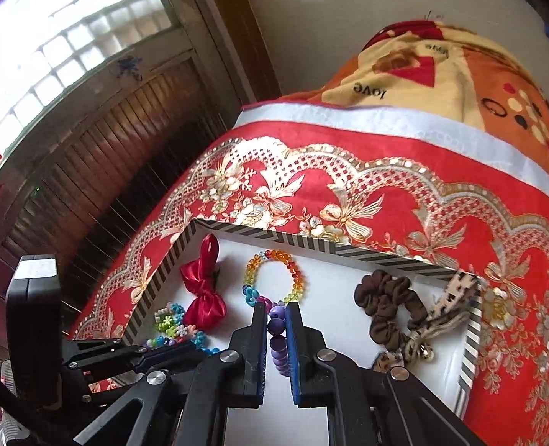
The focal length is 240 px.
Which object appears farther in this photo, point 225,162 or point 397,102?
point 225,162

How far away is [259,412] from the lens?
0.16 m

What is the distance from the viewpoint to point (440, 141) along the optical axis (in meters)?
0.24

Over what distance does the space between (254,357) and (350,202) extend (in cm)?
23.8

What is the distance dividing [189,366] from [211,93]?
0.63 metres

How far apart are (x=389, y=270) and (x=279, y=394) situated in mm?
154

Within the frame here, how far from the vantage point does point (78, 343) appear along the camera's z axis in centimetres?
12.7

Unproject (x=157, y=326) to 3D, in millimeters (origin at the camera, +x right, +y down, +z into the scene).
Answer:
(-140, 119, 236)

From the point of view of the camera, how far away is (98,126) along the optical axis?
35.4 cm

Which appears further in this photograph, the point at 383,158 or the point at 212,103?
the point at 212,103

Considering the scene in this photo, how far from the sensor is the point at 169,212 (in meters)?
0.38

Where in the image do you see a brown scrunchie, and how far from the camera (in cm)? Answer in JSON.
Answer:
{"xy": [387, 304], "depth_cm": 17.8}

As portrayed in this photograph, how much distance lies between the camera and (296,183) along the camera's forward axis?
31.5 cm

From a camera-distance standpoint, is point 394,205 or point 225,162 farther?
point 225,162

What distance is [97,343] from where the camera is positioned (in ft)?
0.46

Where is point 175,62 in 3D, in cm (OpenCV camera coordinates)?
(-23.3, -39.7, 43.8)

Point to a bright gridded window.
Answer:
(58, 35)

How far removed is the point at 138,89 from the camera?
15.61 inches

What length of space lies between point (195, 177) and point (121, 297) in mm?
248
